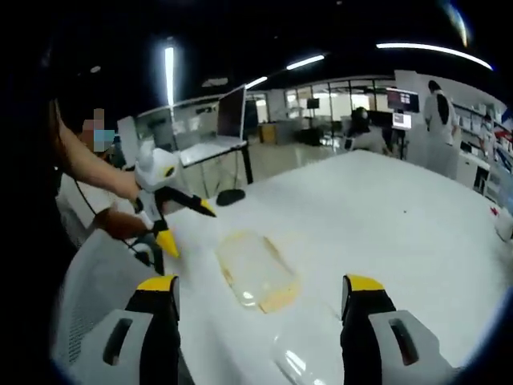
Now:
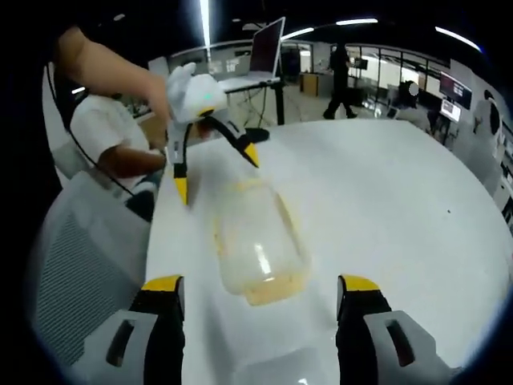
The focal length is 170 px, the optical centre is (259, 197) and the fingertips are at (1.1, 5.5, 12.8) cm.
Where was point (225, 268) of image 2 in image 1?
[237, 294]
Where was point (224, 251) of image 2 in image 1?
[233, 282]
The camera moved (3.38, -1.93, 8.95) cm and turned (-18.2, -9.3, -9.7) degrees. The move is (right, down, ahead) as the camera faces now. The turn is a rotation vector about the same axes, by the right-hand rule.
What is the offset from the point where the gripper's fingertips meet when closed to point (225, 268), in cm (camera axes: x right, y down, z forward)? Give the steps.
Match in image 1: (237, 294)
Lens distortion: too large to triangulate
Depth ≈ 20.1 cm
Right of the camera ≈ -4.3 cm
Down from the camera ≈ 9.0 cm
Offset = (right, down, depth) - fingertips = (-4.3, 9.0, 20.1) - (1.1, 5.5, 12.8) = (-5.4, 3.5, 7.3) cm
Between the fingers? no
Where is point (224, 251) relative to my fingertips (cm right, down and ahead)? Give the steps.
Match in image 1: (233, 282)
Lens distortion: too large to triangulate
Depth ≈ 21.9 cm
Right of the camera ≈ -4.8 cm
Down from the camera ≈ 7.2 cm
Offset = (right, down, depth) - fingertips = (-4.8, 7.2, 21.9) - (1.1, 5.5, 12.8) = (-5.9, 1.7, 9.1) cm
Between the fingers? no
